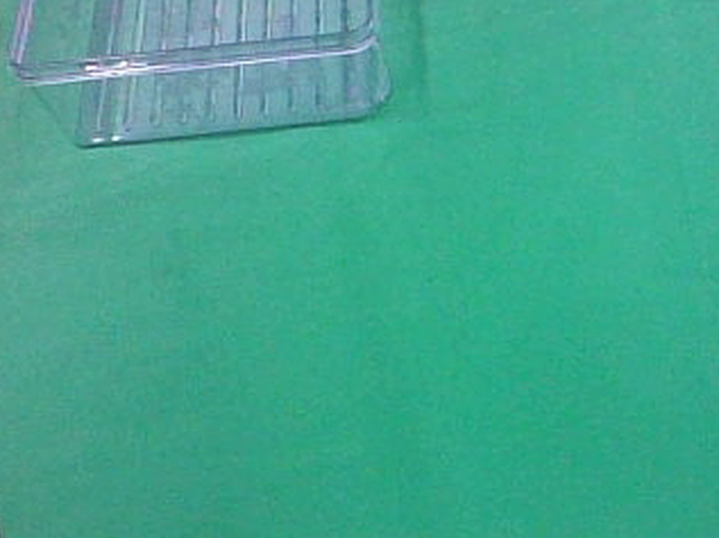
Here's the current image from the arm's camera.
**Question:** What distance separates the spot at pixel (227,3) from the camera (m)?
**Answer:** 0.481 meters

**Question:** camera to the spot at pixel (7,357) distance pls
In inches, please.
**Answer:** 15.6 inches

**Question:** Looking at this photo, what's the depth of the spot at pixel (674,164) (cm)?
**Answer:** 40.3 centimeters

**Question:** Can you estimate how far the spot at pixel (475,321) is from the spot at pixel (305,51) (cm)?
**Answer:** 11.6 centimeters

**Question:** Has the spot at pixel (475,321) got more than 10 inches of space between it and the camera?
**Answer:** Yes

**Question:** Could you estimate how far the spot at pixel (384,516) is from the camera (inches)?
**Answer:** 13.6 inches

